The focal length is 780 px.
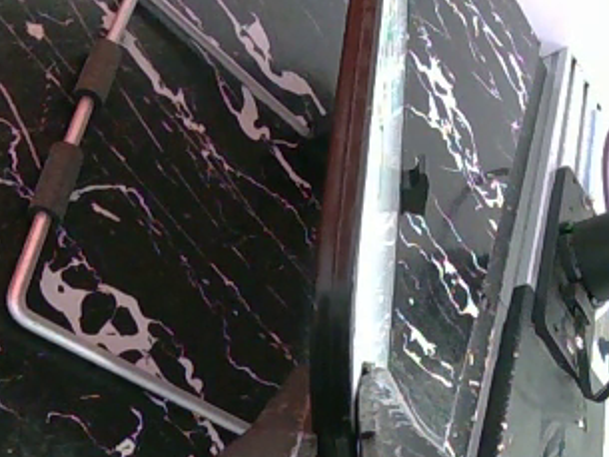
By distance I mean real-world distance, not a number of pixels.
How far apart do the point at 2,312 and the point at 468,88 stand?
40.7 centimetres

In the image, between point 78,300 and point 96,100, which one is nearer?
point 78,300

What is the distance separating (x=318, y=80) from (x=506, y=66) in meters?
0.29

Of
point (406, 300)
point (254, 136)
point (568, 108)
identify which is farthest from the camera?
point (568, 108)

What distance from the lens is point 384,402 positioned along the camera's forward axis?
12.2 cm

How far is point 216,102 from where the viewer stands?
0.33 m

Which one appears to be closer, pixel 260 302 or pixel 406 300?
pixel 260 302

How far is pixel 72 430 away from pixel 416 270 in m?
0.23

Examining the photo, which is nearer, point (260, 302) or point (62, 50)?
point (62, 50)

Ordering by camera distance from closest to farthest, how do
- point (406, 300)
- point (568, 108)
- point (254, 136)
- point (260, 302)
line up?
point (260, 302)
point (254, 136)
point (406, 300)
point (568, 108)

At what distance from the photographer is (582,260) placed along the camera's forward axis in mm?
552

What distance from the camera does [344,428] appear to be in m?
0.11

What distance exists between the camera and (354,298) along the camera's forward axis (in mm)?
108

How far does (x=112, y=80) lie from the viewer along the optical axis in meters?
0.28

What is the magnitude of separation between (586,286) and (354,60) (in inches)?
18.98

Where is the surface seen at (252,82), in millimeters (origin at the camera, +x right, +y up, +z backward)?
(-23, 64, -353)

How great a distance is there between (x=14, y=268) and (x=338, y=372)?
0.491 feet

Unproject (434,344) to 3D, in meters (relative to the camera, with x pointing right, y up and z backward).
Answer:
(0.068, -0.060, -0.400)

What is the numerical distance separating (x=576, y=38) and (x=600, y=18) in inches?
1.20

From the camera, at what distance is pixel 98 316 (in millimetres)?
246

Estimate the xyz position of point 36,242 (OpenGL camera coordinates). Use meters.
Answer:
(-0.079, -0.004, -0.235)

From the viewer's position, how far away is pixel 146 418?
24.6cm

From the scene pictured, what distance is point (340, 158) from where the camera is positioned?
113mm
